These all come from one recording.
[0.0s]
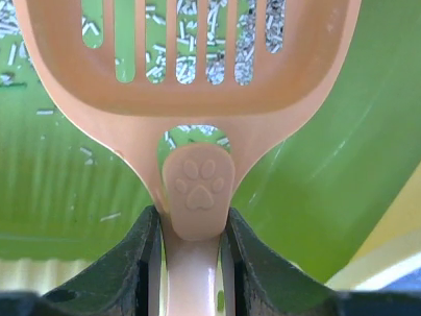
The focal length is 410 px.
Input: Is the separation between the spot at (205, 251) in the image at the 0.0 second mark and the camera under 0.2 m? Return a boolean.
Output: True
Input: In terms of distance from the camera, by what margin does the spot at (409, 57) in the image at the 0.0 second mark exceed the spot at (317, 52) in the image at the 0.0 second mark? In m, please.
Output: 0.044 m farther.
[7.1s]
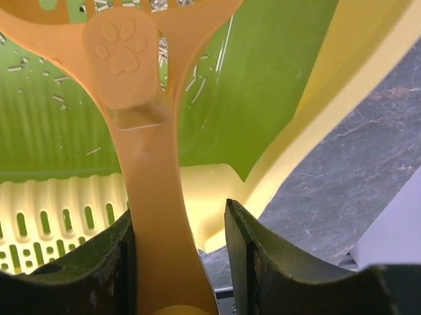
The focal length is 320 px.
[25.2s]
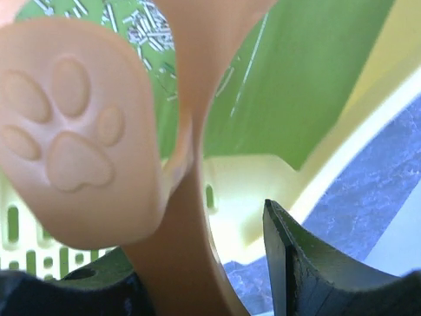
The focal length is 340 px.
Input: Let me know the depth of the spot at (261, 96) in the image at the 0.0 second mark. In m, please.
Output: Close to 0.139 m.
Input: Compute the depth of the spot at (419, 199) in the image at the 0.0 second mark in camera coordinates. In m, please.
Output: Close to 0.168 m.
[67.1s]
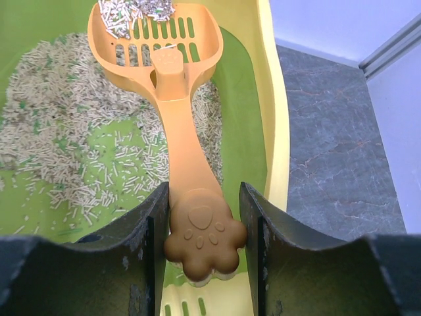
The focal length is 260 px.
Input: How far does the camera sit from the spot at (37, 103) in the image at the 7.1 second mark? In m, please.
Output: Somewhere near 0.211 m.
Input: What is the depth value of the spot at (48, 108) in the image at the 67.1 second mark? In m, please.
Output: Somewhere near 0.273 m.
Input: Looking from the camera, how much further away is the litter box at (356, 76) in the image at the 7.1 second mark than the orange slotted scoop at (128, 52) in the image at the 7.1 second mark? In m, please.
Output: The litter box at (356, 76) in the image at the 7.1 second mark is farther by 0.024 m.
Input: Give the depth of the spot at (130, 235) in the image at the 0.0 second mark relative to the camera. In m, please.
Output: 0.114 m or so.
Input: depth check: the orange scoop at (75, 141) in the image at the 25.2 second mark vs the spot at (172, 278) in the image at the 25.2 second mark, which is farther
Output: The spot at (172, 278) in the image at the 25.2 second mark is the more distant one.
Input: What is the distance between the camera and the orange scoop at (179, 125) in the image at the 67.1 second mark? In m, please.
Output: Approximately 0.151 m.
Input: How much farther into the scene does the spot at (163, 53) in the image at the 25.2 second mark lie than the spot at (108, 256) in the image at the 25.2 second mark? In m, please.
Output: By about 0.112 m.
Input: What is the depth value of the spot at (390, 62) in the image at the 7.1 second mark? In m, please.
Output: Maybe 0.103 m.
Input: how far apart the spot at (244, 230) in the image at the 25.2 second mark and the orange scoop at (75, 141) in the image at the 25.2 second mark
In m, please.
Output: I'd say 0.134 m.
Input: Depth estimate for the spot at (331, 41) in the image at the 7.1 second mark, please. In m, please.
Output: 0.145 m, roughly.
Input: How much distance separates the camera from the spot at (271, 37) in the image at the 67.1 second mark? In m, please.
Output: 0.220 m.
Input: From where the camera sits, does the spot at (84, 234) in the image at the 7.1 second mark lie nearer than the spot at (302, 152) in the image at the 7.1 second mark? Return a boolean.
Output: False
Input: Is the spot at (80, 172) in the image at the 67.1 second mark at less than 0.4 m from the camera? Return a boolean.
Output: True
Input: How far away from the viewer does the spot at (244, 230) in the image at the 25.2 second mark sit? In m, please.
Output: Looks like 0.175 m.
